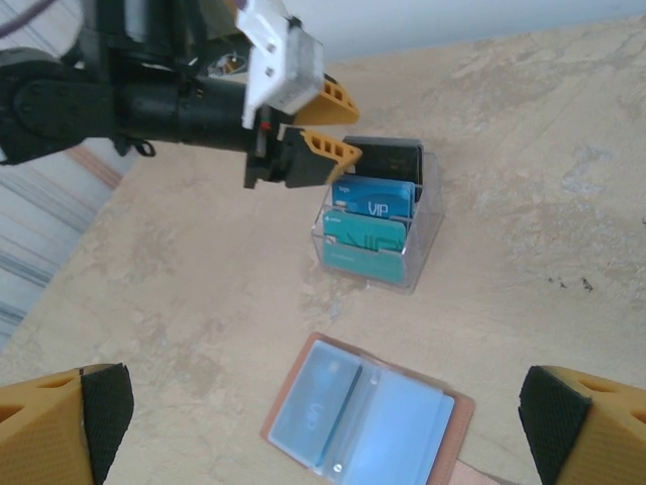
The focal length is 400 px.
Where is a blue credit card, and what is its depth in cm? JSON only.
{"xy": [366, 196], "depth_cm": 38.7}
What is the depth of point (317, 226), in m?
0.438
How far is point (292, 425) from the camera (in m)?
0.342
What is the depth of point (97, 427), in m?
0.083
